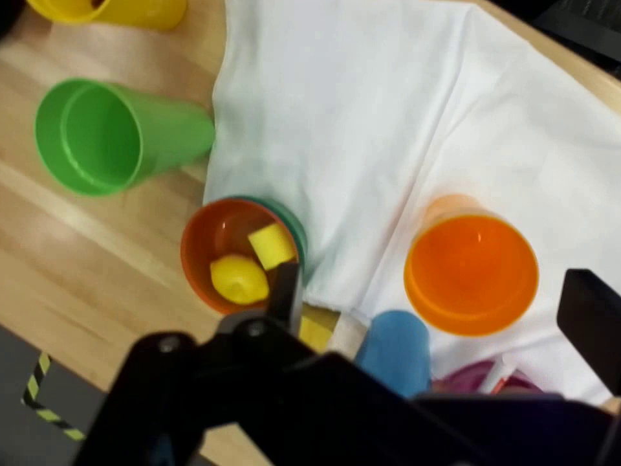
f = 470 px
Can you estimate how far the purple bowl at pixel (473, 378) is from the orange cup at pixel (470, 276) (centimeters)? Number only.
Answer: 16
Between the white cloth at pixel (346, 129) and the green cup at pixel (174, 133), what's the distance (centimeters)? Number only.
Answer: 15
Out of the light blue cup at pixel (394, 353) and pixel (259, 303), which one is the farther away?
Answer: pixel (259, 303)
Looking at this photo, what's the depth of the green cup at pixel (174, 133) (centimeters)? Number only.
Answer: 40
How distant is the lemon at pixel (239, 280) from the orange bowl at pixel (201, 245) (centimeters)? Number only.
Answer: 6
